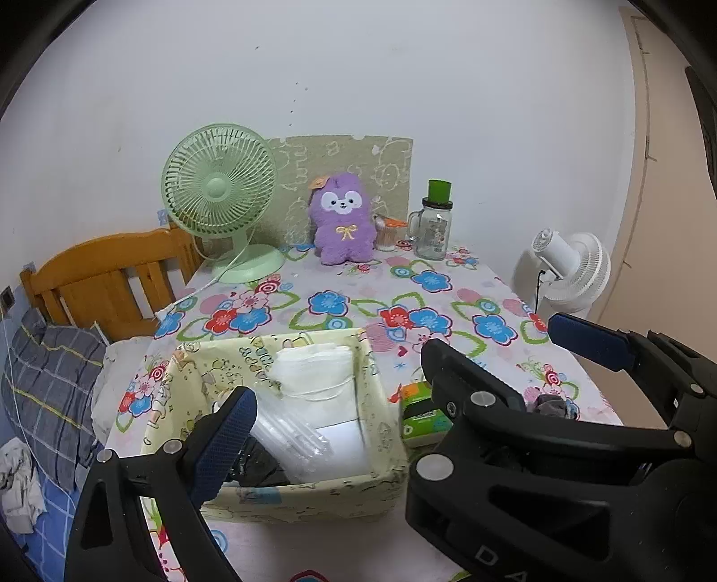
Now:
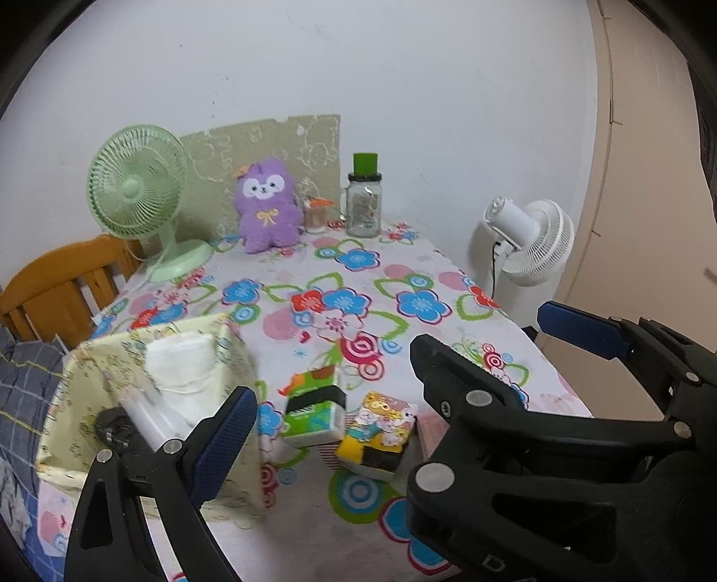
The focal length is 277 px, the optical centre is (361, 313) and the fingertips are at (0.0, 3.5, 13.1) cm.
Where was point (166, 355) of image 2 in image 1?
[303, 365]
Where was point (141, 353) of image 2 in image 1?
[260, 360]
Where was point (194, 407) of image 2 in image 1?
[320, 413]
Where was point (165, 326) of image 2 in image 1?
[297, 335]
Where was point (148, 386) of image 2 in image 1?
[264, 392]
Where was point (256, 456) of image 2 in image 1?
[394, 458]
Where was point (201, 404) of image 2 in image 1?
[328, 410]
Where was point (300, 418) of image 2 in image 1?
[422, 421]
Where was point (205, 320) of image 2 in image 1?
[340, 333]
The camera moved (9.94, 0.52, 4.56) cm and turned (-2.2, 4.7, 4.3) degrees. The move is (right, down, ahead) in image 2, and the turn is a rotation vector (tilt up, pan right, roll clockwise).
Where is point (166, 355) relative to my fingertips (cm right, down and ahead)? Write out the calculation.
In image 1: (303, 365)
Lens distortion: too large to triangulate
Depth ~ 19.1 cm
Right of the camera ~ -16.6 cm
Down from the camera ~ 3.6 cm
Offset = (right, down, depth) - fingertips = (-16.6, 3.6, 19.1) - (0.0, 3.5, 13.1) = (-16.6, 0.1, 6.0) cm
If I closed now, would that point be between the fingertips? no
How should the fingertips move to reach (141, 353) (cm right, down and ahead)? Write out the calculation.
In image 1: (260, 360)
Lens distortion: too large to triangulate
Depth ~ 20.6 cm
Right of the camera ~ -21.7 cm
Down from the camera ~ 4.0 cm
Offset = (right, down, depth) - fingertips = (-21.7, 4.0, 20.6) - (0.0, 3.5, 13.1) = (-21.7, 0.5, 7.5) cm
If I closed now, would that point be between the fingertips? no
